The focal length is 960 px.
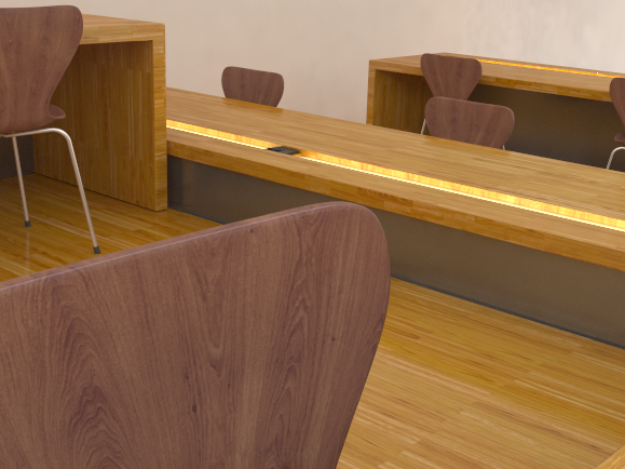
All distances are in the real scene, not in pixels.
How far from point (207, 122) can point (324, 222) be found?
113 inches

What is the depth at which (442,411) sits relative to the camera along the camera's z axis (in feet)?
6.12

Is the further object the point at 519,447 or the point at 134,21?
the point at 134,21

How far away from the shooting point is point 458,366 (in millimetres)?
2068

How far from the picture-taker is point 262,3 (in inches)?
266

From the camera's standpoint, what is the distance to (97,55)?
126 inches

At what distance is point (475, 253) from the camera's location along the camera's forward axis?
7.95 ft

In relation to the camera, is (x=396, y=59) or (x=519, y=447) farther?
(x=396, y=59)

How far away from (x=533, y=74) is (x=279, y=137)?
238cm

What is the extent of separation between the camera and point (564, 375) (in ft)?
6.69

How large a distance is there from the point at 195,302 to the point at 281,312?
7 cm

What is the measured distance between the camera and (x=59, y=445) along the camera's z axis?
0.52m

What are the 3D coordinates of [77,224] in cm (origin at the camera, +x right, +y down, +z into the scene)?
(-74, -3, 301)

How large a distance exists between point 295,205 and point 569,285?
35.3 inches

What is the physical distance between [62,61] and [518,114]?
3775 mm

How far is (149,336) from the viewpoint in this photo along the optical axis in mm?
569

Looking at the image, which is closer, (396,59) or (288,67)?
(396,59)

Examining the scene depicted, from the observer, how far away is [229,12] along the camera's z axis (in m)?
6.56

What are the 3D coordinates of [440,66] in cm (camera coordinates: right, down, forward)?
(68, -89, 509)

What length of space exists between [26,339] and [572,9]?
1028cm

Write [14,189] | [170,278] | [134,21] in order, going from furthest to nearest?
[14,189] > [134,21] > [170,278]

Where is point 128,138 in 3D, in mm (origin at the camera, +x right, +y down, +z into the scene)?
(-609, -317, 3183)

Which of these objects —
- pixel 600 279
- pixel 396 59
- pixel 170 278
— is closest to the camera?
pixel 170 278
